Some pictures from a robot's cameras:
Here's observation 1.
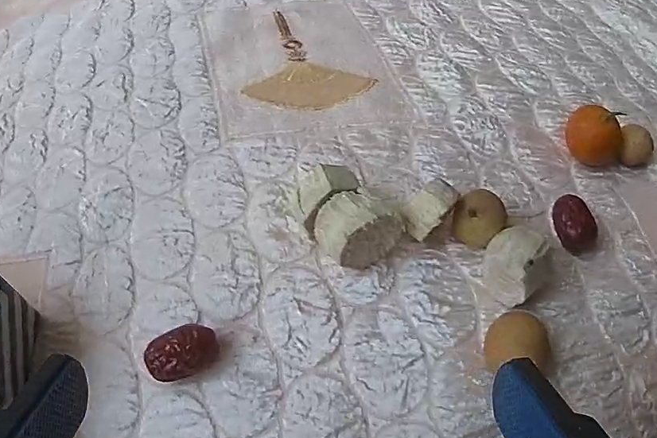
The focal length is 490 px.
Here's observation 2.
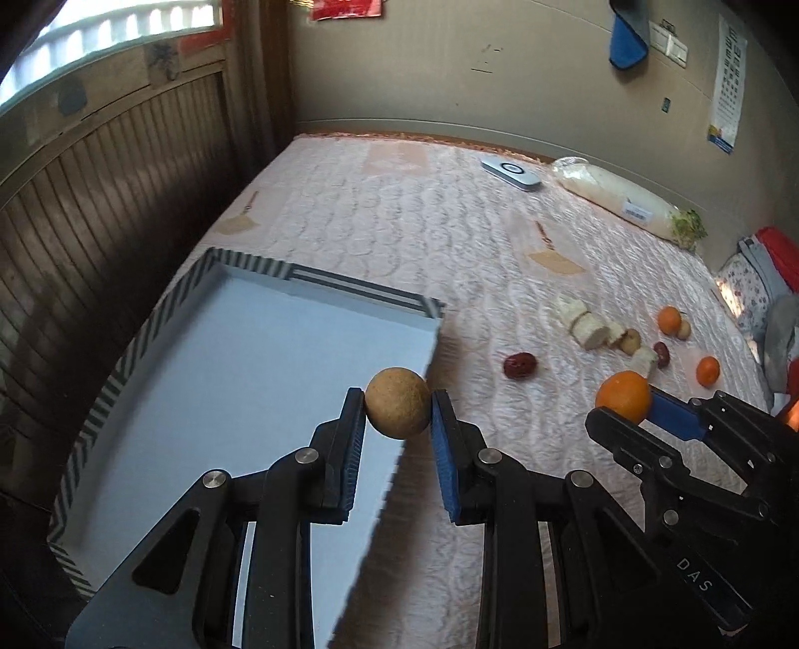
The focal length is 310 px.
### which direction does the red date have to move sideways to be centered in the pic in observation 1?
right

